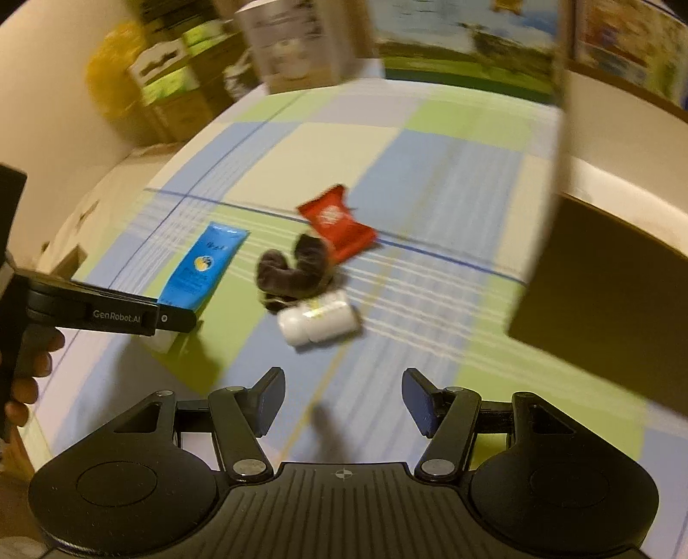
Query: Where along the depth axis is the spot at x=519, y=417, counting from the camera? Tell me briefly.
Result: 7.1cm, roughly.
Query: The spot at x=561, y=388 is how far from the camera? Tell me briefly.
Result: 16.3cm from the camera.
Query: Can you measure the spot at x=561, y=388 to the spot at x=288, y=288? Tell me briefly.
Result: roughly 19.2cm
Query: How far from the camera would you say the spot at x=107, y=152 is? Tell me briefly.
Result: Looks like 118.1cm.
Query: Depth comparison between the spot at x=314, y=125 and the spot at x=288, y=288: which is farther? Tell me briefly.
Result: Probably the spot at x=314, y=125.
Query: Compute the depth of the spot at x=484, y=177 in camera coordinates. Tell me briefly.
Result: 27.3cm or so.
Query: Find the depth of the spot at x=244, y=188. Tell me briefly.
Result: Estimated at 33.9cm.
